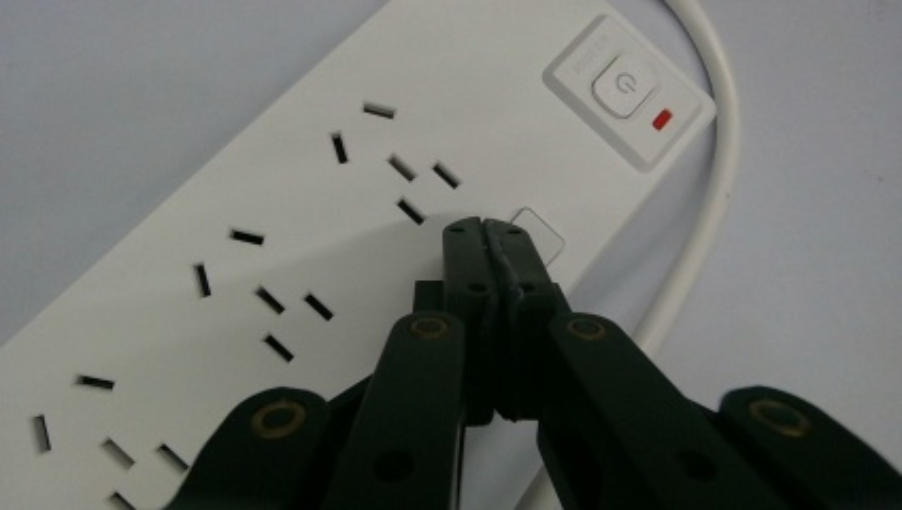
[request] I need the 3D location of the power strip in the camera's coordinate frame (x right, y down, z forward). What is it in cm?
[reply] (1.4, -3.8, 12.0)
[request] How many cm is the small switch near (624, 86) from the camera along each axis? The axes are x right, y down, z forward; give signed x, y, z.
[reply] (4.6, -4.5, 12.3)
